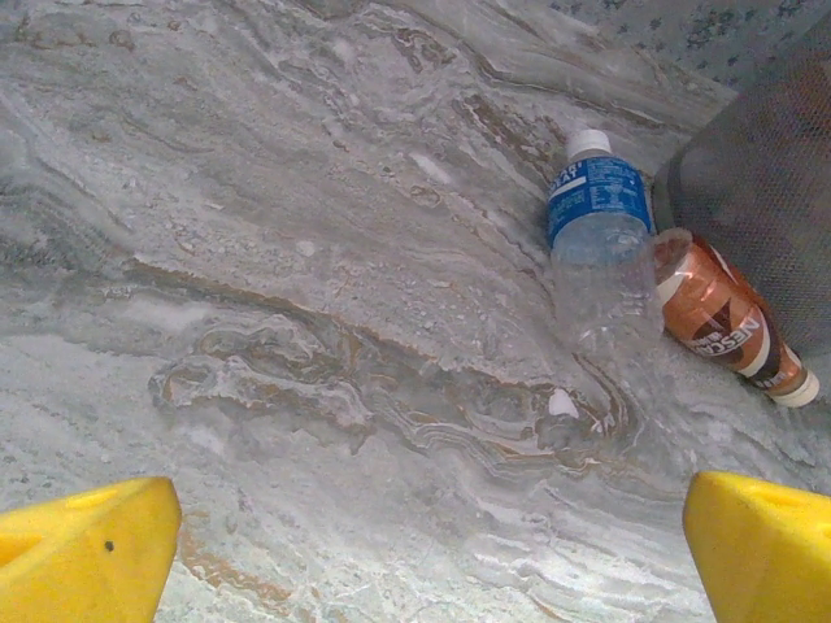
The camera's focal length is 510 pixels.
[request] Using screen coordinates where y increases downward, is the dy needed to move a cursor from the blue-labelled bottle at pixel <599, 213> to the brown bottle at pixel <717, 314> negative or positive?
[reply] positive
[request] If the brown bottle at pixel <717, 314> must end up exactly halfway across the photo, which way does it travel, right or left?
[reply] left
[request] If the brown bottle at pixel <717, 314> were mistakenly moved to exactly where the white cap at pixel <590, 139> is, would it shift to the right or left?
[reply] left
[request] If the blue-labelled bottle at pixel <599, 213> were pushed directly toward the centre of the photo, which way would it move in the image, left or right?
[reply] left
